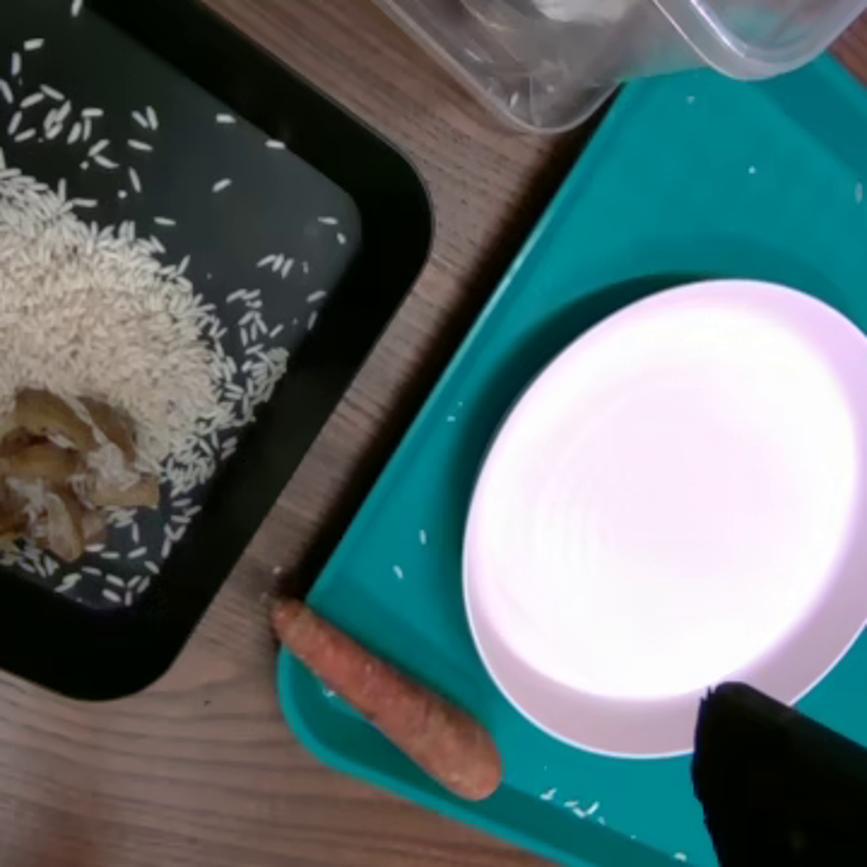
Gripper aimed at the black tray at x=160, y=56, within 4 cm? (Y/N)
N

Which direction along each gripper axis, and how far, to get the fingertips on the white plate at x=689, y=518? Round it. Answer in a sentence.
Measured from the fingertips in the gripper's frame, the white plate at x=689, y=518 lies 14 cm to the right, 9 cm down and 19 cm forward.

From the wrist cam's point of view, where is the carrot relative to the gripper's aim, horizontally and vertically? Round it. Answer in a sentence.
Slide 4 cm to the right and 14 cm down.

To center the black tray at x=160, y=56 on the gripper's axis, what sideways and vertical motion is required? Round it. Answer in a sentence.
To line the gripper up with the black tray at x=160, y=56 in its own frame, it should move 5 cm to the left and 7 cm up.

